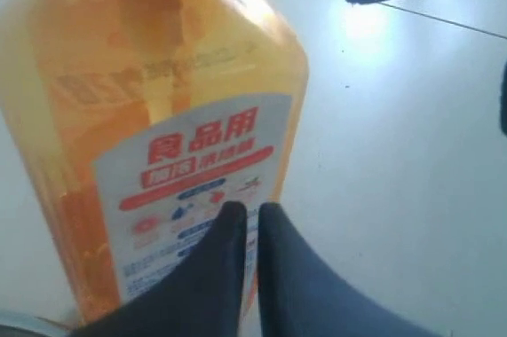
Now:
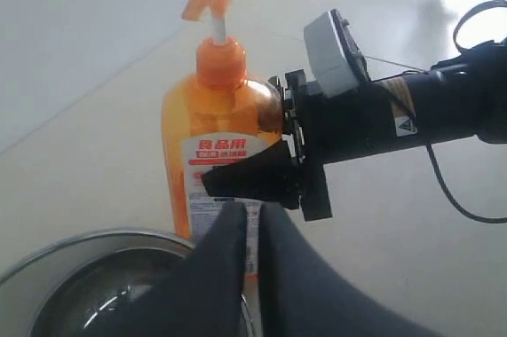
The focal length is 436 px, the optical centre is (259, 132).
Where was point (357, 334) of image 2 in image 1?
on the gripper
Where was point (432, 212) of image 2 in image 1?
[468, 214]
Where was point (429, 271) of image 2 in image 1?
[483, 315]
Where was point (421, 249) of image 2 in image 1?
[464, 277]
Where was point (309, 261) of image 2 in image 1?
on the gripper
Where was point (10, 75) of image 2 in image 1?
out of view
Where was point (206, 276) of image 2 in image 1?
on the gripper
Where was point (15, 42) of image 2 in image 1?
out of view
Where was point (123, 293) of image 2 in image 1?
out of view
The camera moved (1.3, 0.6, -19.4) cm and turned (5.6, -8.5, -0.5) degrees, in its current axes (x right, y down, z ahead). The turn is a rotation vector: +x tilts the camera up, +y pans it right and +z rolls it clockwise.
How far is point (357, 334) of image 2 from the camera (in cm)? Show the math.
In image 1: it moves with the camera, so can't triangulate
Depth ≈ 5.4 cm
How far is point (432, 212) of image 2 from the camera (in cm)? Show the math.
In image 1: (468, 214)
Lens distortion: small
Without the rotation = (468, 214) rotated by (-5.6, 8.5, 0.5) degrees = (560, 271)
Disparity in x = 560 - 432 = 128 px
Pixels from centre = 560 - 259 = 301 px
Depth = (focal length × move right - pixels from centre × move ahead) / disparity = (436 × 1.3 - 301 × (-19.4)) / 128 = (566.8 - (-5839.4)) / 128 = 6406.2 / 128 = 50.0 cm
